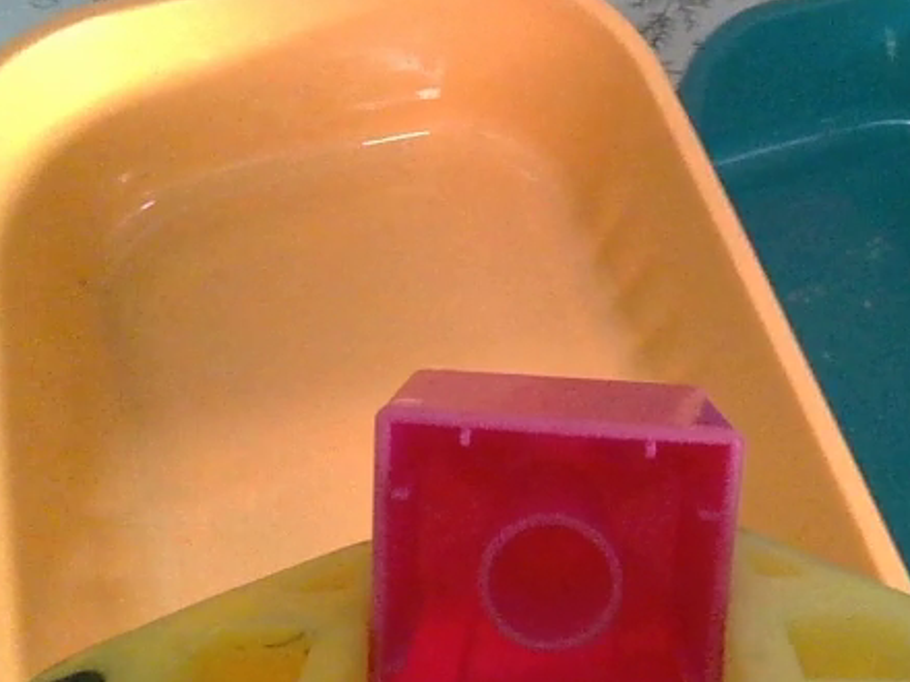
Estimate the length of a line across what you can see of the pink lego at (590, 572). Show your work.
Actual size ≈ 3.1 cm
Edge pixels: (375, 560), (728, 580)
Apparent size = √((728 − 375)² + (580 − 560)²) = 354 px
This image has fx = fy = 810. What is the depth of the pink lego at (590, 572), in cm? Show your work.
Distance from the camera = focal length × actual size / apparent size = 810 × 3.1 / 354 = 7.1 cm
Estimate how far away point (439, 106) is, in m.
0.238
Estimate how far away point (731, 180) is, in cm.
26.1
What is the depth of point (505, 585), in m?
0.072
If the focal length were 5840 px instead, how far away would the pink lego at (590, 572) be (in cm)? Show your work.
Distance from the camera = focal length × actual size / apparent size = 5840 × 3.1 / 354 = 51.1 cm
